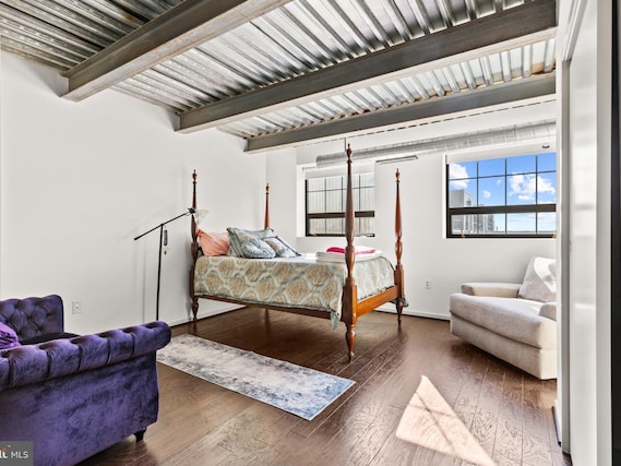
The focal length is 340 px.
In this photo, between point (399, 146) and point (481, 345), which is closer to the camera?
point (481, 345)

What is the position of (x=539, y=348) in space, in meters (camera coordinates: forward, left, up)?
(2.61, -1.73, -0.88)

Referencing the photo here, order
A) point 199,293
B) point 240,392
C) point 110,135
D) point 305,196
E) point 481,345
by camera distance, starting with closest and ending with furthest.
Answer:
point 240,392, point 481,345, point 110,135, point 199,293, point 305,196

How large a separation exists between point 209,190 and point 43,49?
7.64 ft

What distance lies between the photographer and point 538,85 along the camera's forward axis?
3197 mm

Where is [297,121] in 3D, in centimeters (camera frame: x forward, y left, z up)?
(465, 18, 152)

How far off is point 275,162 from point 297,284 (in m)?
3.04

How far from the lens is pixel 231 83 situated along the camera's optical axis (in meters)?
3.50

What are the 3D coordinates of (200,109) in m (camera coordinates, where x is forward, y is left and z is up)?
(4.12, 1.33, 1.49)

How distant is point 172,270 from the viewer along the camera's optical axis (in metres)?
4.36

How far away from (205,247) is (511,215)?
384 cm

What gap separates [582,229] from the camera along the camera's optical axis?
1370 mm

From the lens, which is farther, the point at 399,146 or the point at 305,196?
the point at 305,196

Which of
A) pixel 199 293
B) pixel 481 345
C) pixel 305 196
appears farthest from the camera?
pixel 305 196

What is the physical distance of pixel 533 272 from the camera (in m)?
3.53

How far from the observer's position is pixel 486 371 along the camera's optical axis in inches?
110

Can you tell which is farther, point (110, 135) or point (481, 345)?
point (110, 135)

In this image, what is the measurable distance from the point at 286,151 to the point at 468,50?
379cm

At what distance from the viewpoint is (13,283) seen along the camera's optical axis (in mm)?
2951

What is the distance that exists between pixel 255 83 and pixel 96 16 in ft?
4.73

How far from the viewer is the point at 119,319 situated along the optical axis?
375cm

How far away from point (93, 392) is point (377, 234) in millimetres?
4045

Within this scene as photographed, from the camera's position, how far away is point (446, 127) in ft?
14.4
